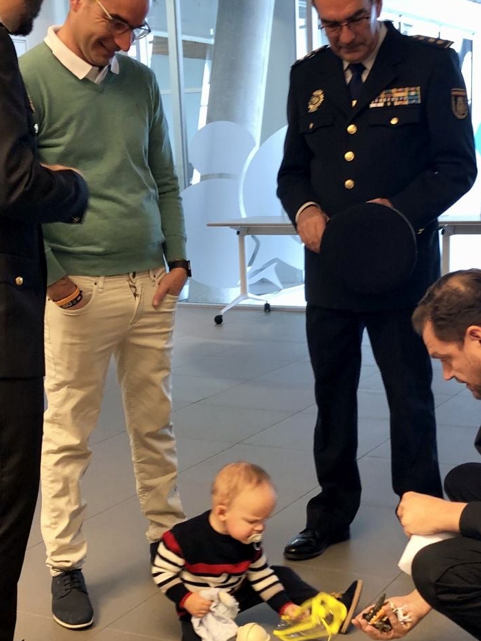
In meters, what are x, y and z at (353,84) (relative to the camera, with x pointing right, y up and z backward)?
(0.32, 0.65, -2.97)

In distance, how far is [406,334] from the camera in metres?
2.94

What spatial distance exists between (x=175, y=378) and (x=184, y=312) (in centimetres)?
241

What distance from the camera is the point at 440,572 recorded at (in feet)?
6.51

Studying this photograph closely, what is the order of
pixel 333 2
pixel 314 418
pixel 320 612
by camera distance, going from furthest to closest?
pixel 314 418
pixel 333 2
pixel 320 612

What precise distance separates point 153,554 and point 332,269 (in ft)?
3.09

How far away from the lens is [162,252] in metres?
2.80

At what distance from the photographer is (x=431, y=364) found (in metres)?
2.99

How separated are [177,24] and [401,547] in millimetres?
6957

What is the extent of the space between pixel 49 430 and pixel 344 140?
1.15 m

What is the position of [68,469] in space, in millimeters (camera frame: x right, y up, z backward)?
(-445, -388, -2686)

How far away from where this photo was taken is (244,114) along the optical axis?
8.92 metres

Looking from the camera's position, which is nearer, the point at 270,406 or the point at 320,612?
the point at 320,612

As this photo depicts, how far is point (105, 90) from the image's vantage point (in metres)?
2.61

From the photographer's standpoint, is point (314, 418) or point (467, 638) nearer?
point (467, 638)

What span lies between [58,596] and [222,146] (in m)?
6.60

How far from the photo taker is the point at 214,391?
5309 mm

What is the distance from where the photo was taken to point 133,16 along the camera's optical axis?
8.02 feet

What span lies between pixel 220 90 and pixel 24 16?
708cm

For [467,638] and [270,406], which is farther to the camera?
[270,406]

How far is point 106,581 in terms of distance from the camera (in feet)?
9.47

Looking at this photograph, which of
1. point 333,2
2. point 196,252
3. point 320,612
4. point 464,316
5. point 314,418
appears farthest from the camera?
point 196,252

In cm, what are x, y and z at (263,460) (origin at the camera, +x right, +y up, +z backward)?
(9, -54, -399)
